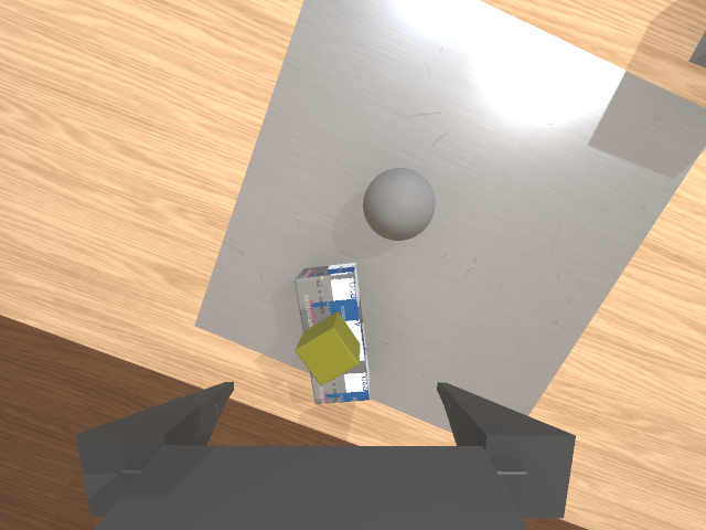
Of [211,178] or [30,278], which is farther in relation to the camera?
[30,278]

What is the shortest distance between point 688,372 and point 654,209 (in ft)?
0.409

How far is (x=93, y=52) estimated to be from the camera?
0.642ft

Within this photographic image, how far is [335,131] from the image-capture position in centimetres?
19.8

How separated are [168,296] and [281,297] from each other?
86 millimetres

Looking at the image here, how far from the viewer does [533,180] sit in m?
0.199

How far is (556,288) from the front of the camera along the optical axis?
0.698 feet

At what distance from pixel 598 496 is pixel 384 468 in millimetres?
277

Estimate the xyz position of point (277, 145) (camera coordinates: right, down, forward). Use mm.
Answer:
(-50, -79, 202)

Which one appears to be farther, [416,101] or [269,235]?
[269,235]

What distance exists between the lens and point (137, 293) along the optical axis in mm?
229

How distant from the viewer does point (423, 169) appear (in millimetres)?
201

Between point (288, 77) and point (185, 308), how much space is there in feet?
0.577

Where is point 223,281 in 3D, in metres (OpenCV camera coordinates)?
(-0.094, 0.012, 0.223)

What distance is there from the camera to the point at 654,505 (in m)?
0.246

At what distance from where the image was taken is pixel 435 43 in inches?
7.29
